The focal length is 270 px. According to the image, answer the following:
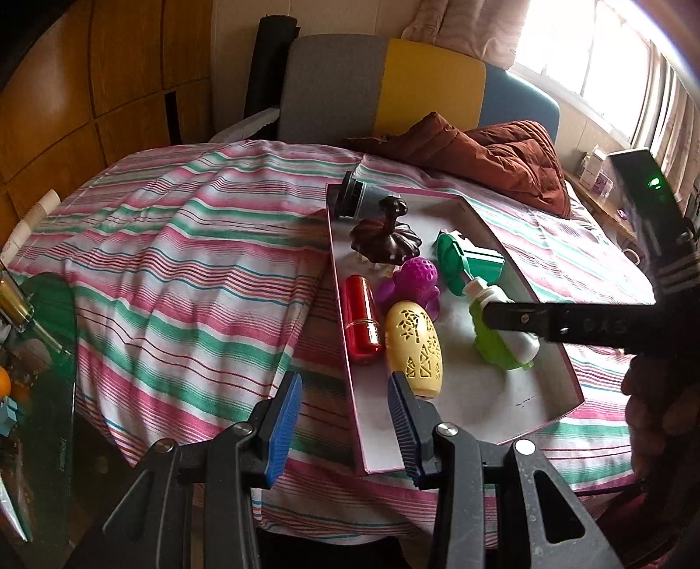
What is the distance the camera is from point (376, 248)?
21.9 centimetres

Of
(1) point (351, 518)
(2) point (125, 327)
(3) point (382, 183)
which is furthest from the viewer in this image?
(3) point (382, 183)

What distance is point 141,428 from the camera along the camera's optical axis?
0.137 m

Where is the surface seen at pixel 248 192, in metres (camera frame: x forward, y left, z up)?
(0.334, 0.132, 0.156)

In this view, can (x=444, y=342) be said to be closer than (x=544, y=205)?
Yes

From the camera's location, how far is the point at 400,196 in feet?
1.026

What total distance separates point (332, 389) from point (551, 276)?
1.113ft

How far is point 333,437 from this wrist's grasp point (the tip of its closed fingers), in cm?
5.2

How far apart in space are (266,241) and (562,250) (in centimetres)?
48.2

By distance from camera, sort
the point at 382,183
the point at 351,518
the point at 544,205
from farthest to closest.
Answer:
the point at 544,205
the point at 382,183
the point at 351,518

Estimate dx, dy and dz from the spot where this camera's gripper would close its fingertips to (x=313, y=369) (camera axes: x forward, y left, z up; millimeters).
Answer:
(50, 21, -9)

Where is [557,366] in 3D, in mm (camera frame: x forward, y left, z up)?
(175, -184, -52)

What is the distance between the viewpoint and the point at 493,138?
0.535 metres

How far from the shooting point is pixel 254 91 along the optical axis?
81.1 centimetres

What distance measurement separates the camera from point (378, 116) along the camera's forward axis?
0.794 metres

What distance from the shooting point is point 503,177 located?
0.403 meters

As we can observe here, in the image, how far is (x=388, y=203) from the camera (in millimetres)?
205

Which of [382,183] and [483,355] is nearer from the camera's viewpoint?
[483,355]

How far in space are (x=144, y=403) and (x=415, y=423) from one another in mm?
182

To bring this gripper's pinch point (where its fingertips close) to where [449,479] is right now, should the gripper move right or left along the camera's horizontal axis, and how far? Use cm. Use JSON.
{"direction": "right", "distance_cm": 2.7}

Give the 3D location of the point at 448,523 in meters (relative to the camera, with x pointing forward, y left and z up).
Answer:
(0.041, -0.023, -0.047)

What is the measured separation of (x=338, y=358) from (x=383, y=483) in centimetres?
9.1

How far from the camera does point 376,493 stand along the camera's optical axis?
0.133 metres

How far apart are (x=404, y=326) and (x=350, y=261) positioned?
0.331 ft

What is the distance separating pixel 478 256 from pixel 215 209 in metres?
0.313

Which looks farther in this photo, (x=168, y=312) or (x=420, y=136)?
(x=420, y=136)

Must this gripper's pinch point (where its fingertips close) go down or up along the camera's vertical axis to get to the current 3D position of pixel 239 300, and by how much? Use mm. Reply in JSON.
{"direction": "up", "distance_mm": 39}
